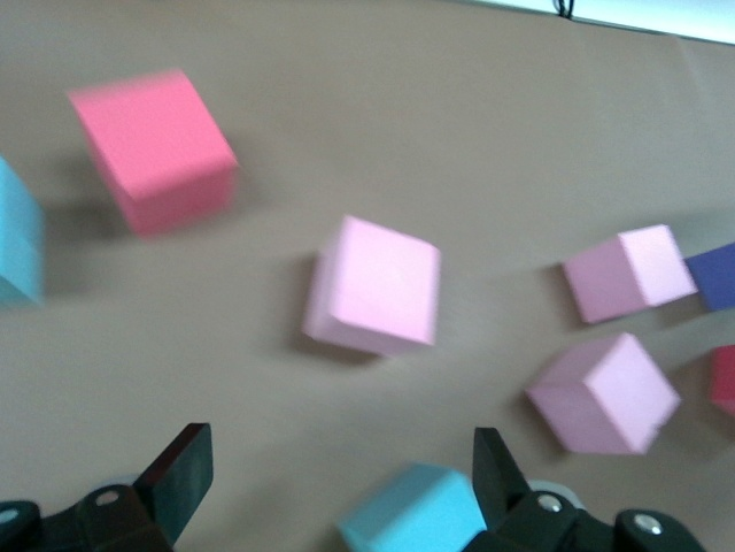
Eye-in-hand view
The side-to-side move that centers the gripper on the pink block at pixel (605, 399) is 16.7 cm to the right.
The side-to-side move that centers the gripper on the purple block at pixel (636, 270) is 21.4 cm to the right.
The side-to-side move that centers the gripper on the small matte light-blue cube at pixel (21, 215) is 17.2 cm to the left.
